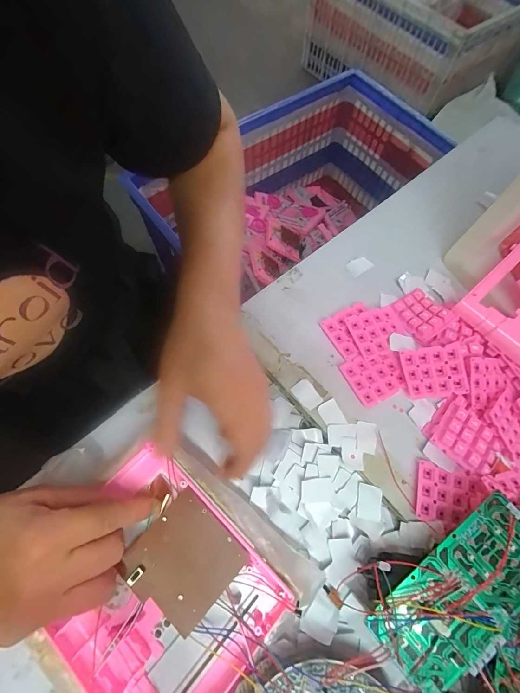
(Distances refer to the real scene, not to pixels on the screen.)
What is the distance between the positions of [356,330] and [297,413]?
0.351ft

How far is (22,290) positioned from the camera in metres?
0.197

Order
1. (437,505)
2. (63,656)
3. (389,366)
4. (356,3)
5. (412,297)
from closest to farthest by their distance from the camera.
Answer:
(63,656), (437,505), (389,366), (412,297), (356,3)

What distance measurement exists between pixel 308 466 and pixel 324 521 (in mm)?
48

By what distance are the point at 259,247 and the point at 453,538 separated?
78.3 centimetres

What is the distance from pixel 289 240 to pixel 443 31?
2.855 ft

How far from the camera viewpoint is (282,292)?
0.360 metres

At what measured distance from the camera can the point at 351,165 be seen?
1128 millimetres

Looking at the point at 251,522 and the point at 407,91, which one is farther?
the point at 407,91

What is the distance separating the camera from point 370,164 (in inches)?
42.36

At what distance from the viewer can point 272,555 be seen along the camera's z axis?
24.7 cm

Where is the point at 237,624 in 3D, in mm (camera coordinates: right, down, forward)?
(-16, 200, 225)

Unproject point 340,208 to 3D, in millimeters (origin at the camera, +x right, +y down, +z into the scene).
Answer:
(293, -505, 1139)

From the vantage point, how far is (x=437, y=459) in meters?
0.294

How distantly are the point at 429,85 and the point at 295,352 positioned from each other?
1513 millimetres

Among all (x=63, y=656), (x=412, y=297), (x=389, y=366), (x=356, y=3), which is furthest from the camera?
(x=356, y=3)

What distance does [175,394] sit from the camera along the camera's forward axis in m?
0.227

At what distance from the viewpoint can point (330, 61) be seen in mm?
1409

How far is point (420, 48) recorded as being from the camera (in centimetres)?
106.9

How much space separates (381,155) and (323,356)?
0.987m

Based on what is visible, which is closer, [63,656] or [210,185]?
[63,656]

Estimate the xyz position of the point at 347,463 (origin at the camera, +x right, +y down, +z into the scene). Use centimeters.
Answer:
(8.2, 11.0, 29.4)
